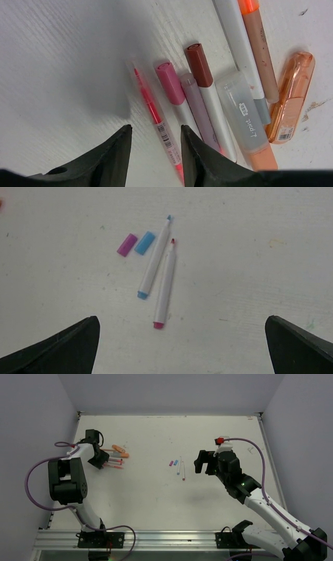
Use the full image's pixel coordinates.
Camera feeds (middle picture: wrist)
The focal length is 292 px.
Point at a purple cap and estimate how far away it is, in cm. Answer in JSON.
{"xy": [125, 245], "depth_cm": 37.2}
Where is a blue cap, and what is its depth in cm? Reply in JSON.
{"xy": [143, 241], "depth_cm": 36.9}
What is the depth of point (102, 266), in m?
0.383
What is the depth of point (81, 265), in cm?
39.0
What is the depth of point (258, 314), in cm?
32.2
